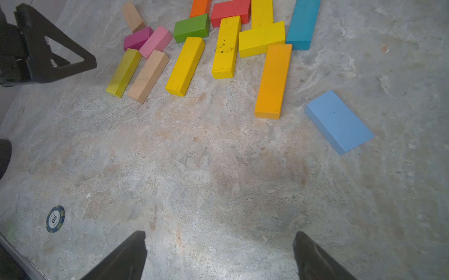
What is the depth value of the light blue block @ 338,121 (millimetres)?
Relative to the camera, the light blue block @ 338,121 sits at a depth of 161 millimetres.
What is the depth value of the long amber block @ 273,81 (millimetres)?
Relative to the camera, the long amber block @ 273,81 sits at a depth of 194 millimetres.
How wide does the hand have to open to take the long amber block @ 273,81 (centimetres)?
The true width of the long amber block @ 273,81 is 3 centimetres.
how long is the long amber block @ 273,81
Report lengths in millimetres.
At its longest, the long amber block @ 273,81 measures roughly 93 millimetres.
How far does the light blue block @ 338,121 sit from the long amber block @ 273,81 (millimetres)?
The direct distance between the long amber block @ 273,81 and the light blue block @ 338,121 works out to 83 millimetres.
